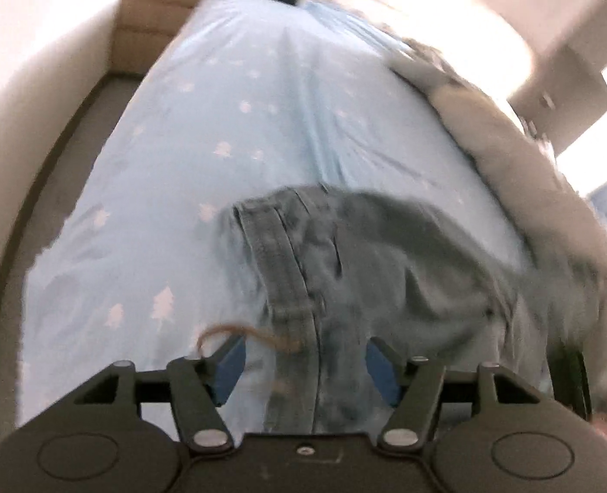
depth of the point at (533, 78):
1368mm
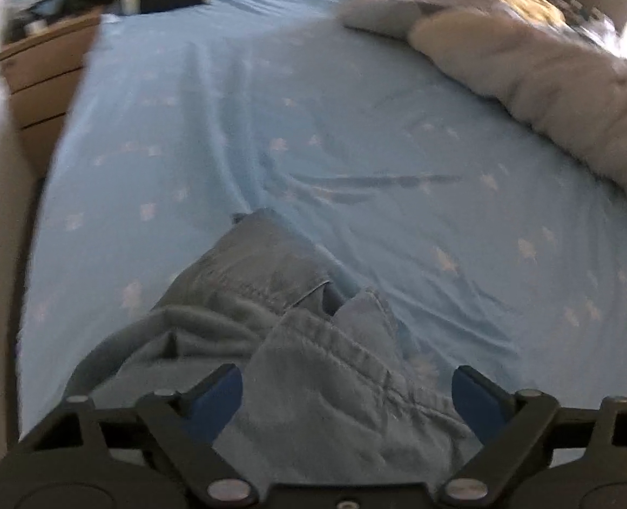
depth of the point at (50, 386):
328mm
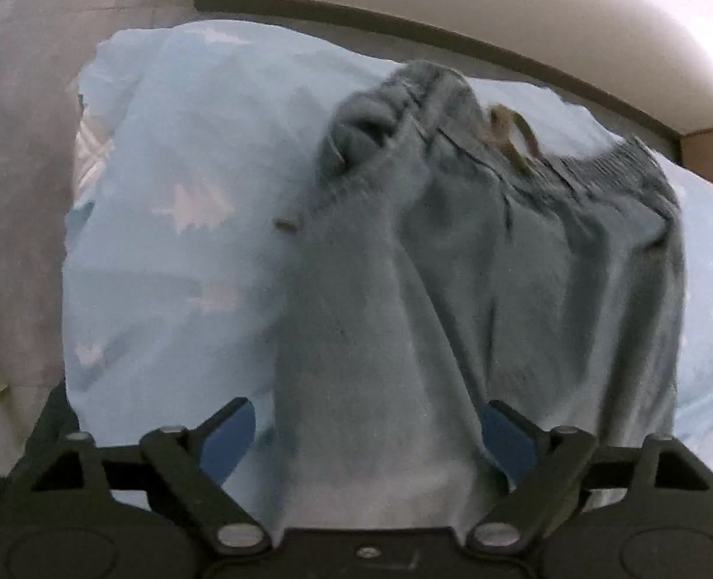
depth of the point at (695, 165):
1189mm
